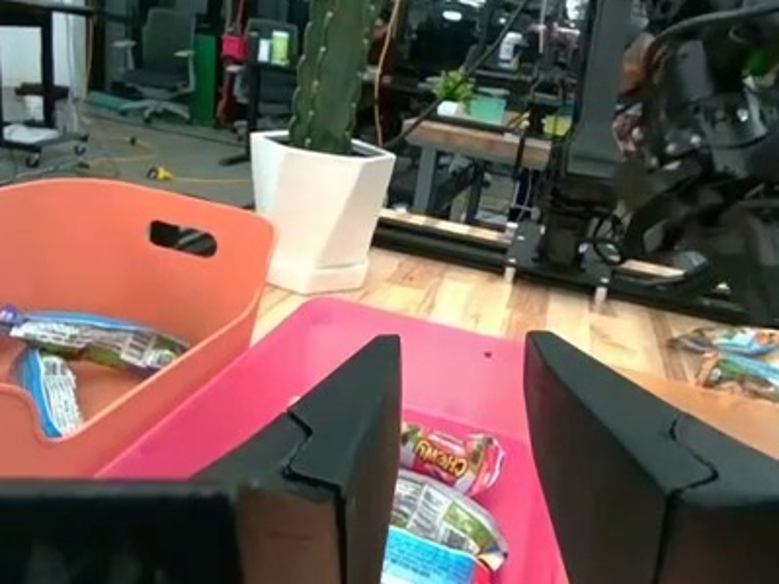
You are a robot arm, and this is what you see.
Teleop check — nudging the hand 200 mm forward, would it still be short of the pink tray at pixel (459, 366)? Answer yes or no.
Yes

